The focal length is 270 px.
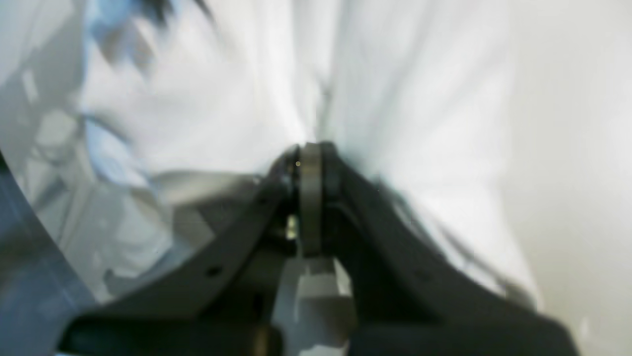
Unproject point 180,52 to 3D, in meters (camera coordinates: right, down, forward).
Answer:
(-0.070, -0.064, 0.138)

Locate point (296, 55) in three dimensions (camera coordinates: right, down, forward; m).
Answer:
(-0.009, -0.054, 0.118)

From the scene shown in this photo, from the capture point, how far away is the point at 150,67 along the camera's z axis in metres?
0.145

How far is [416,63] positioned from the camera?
0.100 m

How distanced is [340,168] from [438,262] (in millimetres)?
46

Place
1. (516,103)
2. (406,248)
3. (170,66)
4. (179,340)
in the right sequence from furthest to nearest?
(170,66)
(516,103)
(406,248)
(179,340)

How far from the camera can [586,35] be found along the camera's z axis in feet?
0.269

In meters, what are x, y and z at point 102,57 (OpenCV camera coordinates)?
(-0.124, -0.071, 0.156)

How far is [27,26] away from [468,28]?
11.00 inches

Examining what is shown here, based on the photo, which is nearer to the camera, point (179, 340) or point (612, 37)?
point (179, 340)

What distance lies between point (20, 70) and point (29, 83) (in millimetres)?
15

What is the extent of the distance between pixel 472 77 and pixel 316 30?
0.065 m

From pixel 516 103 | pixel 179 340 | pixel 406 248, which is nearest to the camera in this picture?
pixel 179 340

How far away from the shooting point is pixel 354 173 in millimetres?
96

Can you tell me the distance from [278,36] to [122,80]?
0.097 m

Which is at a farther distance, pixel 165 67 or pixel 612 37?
pixel 165 67

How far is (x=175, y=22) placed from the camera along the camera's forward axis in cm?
13.8

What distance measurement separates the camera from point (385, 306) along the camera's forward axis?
0.063 m

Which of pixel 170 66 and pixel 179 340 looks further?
pixel 170 66

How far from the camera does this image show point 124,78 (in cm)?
15.0

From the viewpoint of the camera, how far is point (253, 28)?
0.407 ft

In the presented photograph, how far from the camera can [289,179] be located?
95mm

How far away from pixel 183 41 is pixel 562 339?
0.559 ft
